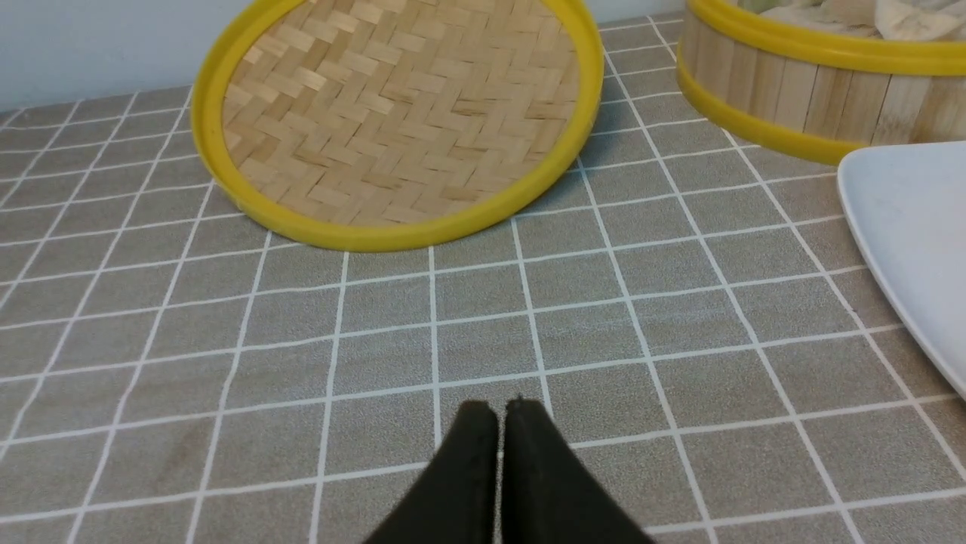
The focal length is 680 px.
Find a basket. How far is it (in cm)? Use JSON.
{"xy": [784, 98], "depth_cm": 39.0}
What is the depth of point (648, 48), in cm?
53.0
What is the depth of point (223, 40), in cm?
42.9
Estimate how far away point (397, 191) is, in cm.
38.5
